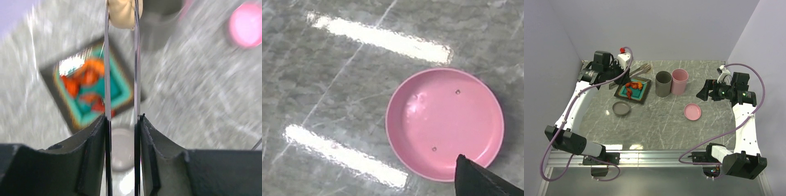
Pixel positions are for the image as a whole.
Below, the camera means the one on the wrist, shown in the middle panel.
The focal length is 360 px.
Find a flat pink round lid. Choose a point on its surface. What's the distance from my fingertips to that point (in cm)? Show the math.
Where the fingertips would meet: at (349, 164), depth ≈ 14.9 cm
Flat pink round lid: at (445, 125), depth ≈ 36.2 cm
Forward = object depth - fingertip depth = 36.2 - 14.9 = 21.3 cm
Right of the fingertips ≈ 8.8 cm
Down from the fingertips ≈ -1.3 cm
Straight-line distance = √(forward² + right² + down²) = √(21.3² + 8.8² + (-1.3)²) = 23.1 cm
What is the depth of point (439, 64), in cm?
37.5
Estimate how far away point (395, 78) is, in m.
0.394
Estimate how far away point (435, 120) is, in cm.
36.5
